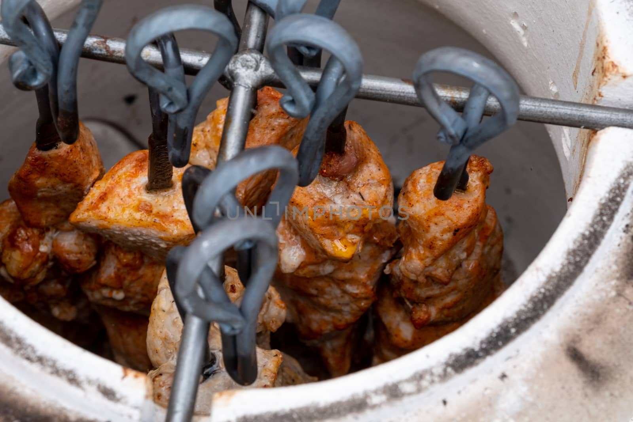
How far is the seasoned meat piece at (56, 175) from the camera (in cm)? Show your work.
Endpoints: (90, 131), (21, 217)
True size ≈ 5.7 cm
Size in pixels = √((90 - 21)² + (217 - 131)²) = 110 px
Focal length ≈ 1580 px
Depth = focal length × true size / size in pixels = 1580 × 5.7 / 110 = 81.9 cm
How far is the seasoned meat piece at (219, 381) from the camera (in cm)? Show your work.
Endpoints: (148, 374), (305, 374)
True size ≈ 7.7 cm
Size in pixels = 305 - 148 = 157 px
Depth = focal length × true size / size in pixels = 1580 × 7.7 / 157 = 77.5 cm
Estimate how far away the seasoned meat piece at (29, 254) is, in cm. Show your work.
Endpoints: (25, 225), (25, 285)
True size ≈ 3.2 cm
Size in pixels = 285 - 225 = 60 px
Depth = focal length × true size / size in pixels = 1580 × 3.2 / 60 = 84.3 cm
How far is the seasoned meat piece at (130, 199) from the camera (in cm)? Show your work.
Endpoints: (87, 193), (194, 236)
True size ≈ 5.8 cm
Size in pixels = √((194 - 87)² + (236 - 193)²) = 115 px
Depth = focal length × true size / size in pixels = 1580 × 5.8 / 115 = 79.7 cm
